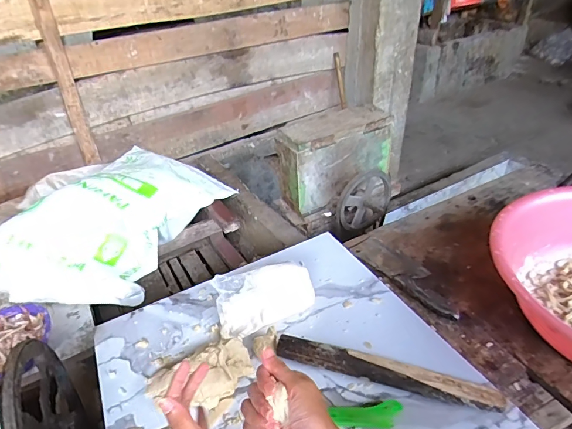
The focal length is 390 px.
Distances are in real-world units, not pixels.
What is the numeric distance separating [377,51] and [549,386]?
5.316ft

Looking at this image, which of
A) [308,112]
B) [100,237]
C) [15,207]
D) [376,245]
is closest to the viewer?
[376,245]

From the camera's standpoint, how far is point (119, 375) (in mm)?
589

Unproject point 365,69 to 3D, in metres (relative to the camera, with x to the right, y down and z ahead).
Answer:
(0.383, -0.695, 1.899)

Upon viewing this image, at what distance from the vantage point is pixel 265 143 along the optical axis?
1.877 meters

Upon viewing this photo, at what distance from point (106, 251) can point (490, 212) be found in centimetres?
96.9

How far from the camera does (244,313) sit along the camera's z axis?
0.635 metres

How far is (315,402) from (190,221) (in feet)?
3.193

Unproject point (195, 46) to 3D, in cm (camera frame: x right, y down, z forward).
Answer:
(-36.1, -66.6, 155.7)

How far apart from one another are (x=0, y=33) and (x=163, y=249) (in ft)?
2.734

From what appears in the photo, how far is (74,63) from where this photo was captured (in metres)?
1.351

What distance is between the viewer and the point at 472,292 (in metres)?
0.681

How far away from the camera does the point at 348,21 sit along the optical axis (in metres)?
1.924

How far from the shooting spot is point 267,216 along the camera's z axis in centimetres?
127.8

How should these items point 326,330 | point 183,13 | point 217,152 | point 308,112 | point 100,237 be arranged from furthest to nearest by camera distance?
point 308,112, point 217,152, point 183,13, point 100,237, point 326,330

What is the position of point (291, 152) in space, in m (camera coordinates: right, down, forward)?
(0.015, -0.174, 1.095)

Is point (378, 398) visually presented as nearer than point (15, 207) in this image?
Yes

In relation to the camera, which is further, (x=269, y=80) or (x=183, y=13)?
(x=269, y=80)

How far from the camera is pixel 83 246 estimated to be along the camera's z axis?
1.031 metres

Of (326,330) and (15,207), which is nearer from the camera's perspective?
(326,330)

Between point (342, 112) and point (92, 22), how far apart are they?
0.912 metres

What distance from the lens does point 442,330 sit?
61.8 centimetres

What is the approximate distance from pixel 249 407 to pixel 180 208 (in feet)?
3.042
